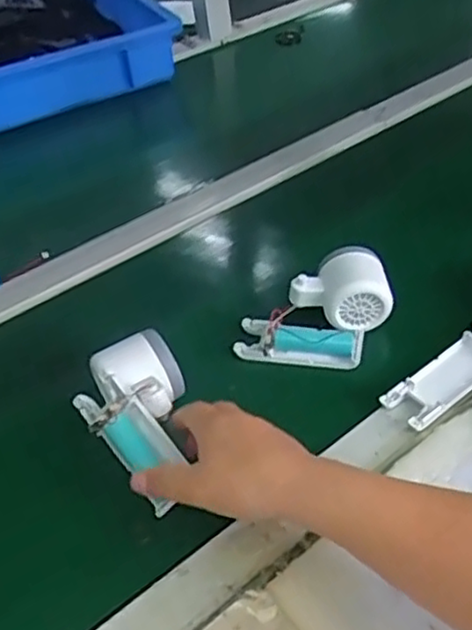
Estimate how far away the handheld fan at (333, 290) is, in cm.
59.0
